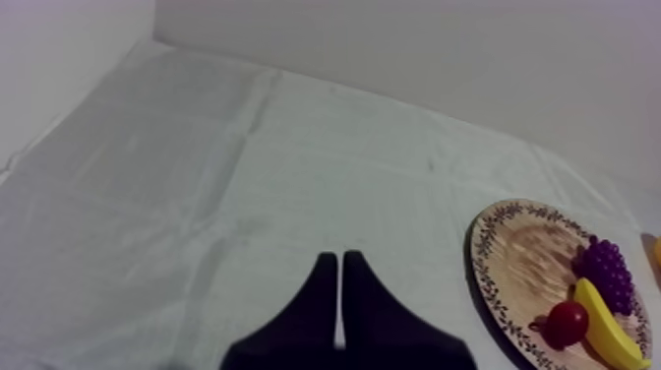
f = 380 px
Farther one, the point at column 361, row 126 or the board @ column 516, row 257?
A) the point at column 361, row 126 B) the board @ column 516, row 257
A
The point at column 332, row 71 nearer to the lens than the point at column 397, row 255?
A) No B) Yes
A
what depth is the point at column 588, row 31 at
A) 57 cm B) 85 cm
A
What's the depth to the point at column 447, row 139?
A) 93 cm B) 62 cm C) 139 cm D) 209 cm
B
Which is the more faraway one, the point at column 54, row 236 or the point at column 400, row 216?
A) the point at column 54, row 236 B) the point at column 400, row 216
B
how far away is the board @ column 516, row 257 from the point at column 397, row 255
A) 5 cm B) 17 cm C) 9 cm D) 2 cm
B
